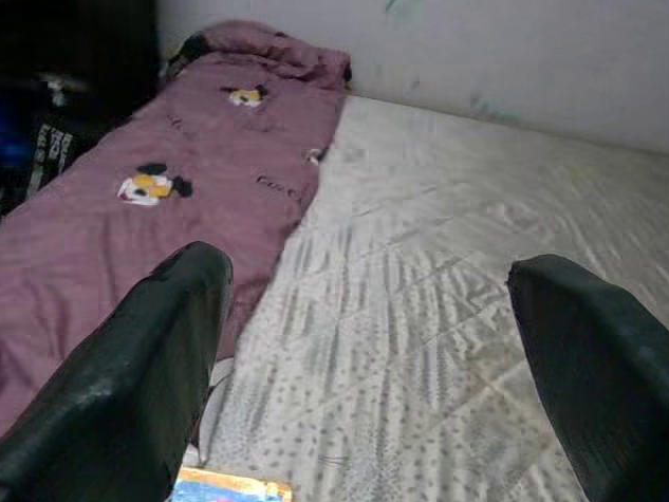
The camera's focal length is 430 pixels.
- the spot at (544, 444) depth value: 50.2cm.
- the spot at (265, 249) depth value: 65.9cm.
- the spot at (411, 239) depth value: 77.6cm.
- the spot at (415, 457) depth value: 46.7cm.
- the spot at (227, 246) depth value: 64.2cm.
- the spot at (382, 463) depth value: 45.7cm.
